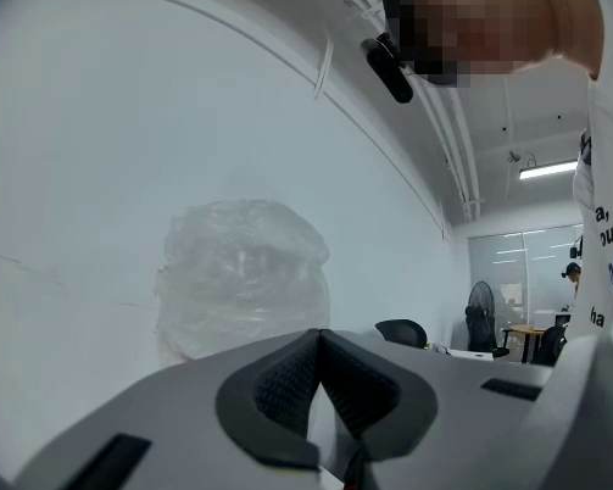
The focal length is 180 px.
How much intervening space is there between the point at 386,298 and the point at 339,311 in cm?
40.6

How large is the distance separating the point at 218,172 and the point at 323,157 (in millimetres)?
415

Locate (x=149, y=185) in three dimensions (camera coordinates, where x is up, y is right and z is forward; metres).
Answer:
(0.120, -0.327, 0.307)

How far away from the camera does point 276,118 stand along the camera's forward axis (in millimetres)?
535

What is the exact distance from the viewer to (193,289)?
17.6 centimetres

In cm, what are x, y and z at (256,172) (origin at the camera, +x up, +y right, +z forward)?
(19.9, -13.9, 47.8)

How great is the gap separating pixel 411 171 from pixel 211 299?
1.85 meters

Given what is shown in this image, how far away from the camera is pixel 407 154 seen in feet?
4.99

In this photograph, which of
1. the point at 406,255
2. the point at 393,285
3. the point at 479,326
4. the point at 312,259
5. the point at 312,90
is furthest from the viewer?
the point at 479,326

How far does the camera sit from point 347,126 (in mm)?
822

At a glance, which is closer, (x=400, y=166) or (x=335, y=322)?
(x=335, y=322)

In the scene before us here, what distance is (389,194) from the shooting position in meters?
1.06

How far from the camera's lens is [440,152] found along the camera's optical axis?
75.30 inches

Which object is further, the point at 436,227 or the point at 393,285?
the point at 436,227

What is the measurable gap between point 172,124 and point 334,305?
712 mm

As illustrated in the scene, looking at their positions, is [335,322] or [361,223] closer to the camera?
[335,322]

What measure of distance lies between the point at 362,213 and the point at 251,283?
0.72 m

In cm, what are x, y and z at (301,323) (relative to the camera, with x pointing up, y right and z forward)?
(-9.9, -0.7, 22.2)

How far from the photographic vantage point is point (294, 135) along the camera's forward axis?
1.909 feet

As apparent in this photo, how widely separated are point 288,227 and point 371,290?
69.1 cm

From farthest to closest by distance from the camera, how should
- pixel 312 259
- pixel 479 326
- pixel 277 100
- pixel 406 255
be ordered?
pixel 479 326, pixel 406 255, pixel 277 100, pixel 312 259

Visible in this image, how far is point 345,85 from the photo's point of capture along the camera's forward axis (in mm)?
905

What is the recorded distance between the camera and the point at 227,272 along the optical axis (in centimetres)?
18.7
